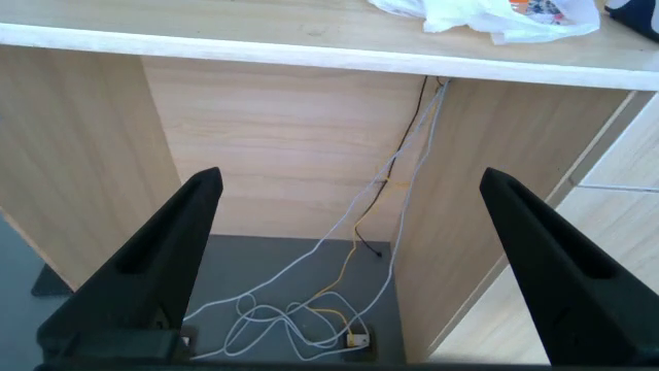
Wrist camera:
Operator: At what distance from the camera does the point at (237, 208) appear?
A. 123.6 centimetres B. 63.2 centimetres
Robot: A. 123.6 centimetres
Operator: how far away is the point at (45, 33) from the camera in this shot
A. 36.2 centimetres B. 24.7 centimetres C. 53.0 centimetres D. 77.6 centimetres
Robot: B. 24.7 centimetres
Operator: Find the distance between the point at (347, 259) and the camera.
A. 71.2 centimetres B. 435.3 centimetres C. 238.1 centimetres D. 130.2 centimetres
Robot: D. 130.2 centimetres
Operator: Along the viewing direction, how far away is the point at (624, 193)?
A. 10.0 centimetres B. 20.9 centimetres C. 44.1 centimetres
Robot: C. 44.1 centimetres
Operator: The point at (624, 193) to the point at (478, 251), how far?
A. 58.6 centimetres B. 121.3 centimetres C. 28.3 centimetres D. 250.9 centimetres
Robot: C. 28.3 centimetres
